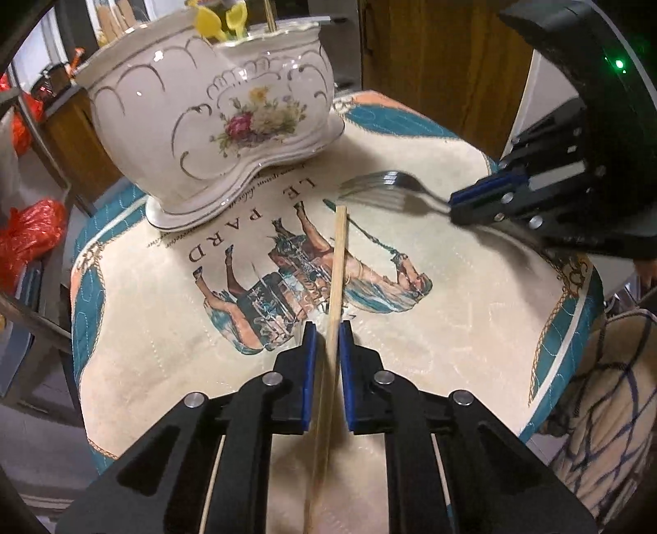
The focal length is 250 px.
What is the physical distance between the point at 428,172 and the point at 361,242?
9.4cm

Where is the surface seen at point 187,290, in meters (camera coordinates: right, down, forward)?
(-0.090, 0.014, 0.148)

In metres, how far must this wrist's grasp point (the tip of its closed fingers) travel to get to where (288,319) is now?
0.021

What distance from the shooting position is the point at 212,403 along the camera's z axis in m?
0.068

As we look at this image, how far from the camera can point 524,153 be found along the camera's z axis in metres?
0.110

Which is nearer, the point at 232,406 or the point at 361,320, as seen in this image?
the point at 232,406

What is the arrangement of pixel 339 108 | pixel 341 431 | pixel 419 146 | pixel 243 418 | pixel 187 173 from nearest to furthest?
pixel 243 418, pixel 341 431, pixel 187 173, pixel 419 146, pixel 339 108

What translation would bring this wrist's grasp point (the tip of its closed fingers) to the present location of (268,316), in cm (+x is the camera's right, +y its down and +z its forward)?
(-3.1, -0.9, 0.5)

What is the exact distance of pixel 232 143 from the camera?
0.139 m

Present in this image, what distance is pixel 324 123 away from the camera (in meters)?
0.173

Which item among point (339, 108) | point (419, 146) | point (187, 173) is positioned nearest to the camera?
point (187, 173)

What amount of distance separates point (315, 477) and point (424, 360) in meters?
0.079

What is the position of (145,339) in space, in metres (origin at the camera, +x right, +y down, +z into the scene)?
(-0.118, 0.045, 0.130)

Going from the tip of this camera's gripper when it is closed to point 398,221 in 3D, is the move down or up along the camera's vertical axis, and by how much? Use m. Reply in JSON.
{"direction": "up", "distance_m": 0.067}

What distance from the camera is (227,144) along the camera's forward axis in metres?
0.136

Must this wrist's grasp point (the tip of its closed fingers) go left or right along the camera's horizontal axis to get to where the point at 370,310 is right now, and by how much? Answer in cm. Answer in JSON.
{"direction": "right", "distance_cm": 2.4}

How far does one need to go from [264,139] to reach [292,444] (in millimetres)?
185

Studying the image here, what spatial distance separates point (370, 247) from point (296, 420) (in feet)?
0.363

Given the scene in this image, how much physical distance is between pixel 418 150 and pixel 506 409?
0.213 m

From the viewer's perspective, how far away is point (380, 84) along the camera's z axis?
0.498m

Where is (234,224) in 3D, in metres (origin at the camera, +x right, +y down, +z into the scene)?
(-0.065, -0.032, 0.172)

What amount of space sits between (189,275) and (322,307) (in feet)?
0.309

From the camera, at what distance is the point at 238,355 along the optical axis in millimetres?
124

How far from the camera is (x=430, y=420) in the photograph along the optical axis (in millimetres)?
62

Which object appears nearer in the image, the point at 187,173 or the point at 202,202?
the point at 187,173

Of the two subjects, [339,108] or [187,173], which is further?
[339,108]

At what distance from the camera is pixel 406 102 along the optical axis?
1.589 feet
